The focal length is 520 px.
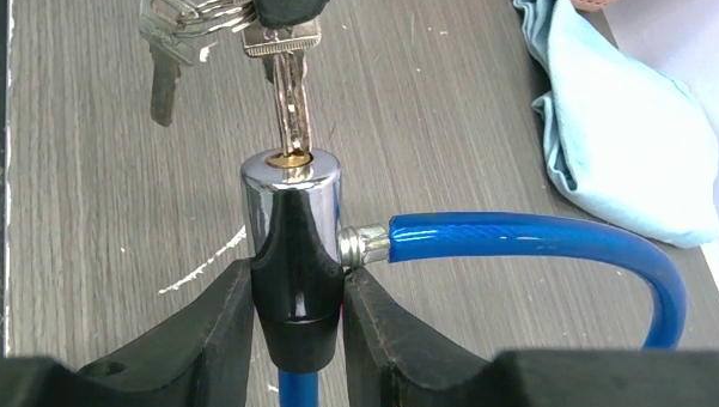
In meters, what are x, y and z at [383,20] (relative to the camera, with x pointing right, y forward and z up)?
(0.018, 0.416, 0.145)

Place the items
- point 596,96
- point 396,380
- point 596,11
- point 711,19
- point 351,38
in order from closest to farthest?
1. point 396,380
2. point 351,38
3. point 596,96
4. point 711,19
5. point 596,11

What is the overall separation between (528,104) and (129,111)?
0.380 metres

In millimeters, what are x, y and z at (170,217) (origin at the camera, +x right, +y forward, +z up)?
(-93, 246, -7)

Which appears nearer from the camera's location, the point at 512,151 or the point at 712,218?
the point at 512,151

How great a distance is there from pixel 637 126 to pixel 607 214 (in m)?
0.108

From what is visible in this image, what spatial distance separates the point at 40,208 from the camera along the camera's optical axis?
8.28 inches

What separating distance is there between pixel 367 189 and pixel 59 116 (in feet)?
0.604

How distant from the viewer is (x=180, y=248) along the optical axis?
243 millimetres

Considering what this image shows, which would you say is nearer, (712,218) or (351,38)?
(351,38)

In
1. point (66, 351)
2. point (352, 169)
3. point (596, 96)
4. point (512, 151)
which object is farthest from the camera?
point (596, 96)

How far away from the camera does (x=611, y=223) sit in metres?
0.509

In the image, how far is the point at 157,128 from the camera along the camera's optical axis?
259 mm

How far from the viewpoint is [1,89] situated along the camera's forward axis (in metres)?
0.218

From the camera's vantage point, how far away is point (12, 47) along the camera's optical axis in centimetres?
22.8

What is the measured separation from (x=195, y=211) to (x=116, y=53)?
0.094m

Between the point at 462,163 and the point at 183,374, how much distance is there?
0.363m

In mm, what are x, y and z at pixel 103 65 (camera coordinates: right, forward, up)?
(-131, 253, 71)

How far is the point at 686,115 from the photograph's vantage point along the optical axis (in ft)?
2.004

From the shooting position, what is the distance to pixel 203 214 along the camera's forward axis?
25.8cm

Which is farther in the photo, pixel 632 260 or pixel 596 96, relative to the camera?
pixel 596 96

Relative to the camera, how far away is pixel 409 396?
57 millimetres

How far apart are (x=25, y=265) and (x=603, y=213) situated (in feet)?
1.499
